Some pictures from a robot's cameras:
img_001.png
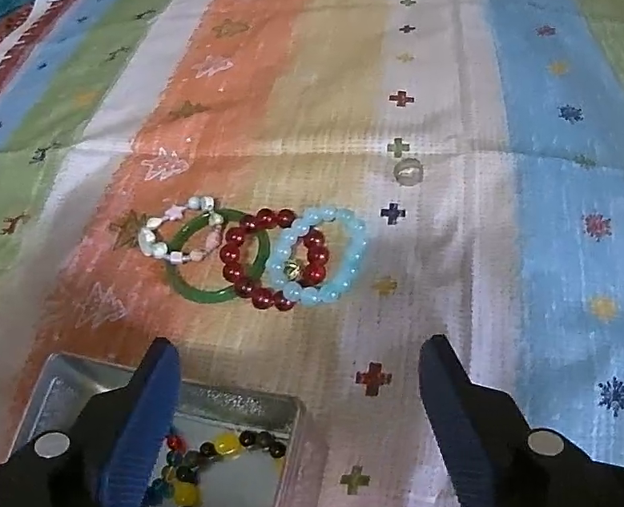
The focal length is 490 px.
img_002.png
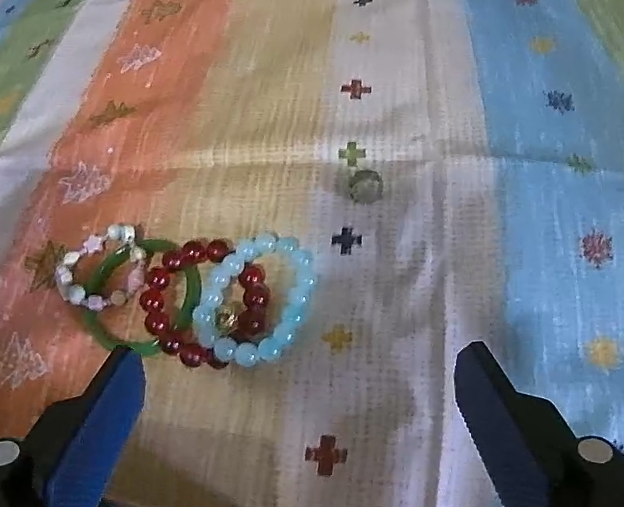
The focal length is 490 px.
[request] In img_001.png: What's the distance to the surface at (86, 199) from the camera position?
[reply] 15.1 inches.
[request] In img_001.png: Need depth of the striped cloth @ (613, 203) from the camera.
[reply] 11.7 inches.
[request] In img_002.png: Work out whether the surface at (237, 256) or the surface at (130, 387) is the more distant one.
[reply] The surface at (237, 256).
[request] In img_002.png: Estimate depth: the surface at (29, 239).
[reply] 12.0 inches.
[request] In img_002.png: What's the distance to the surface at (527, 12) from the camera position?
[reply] 13.7 inches.
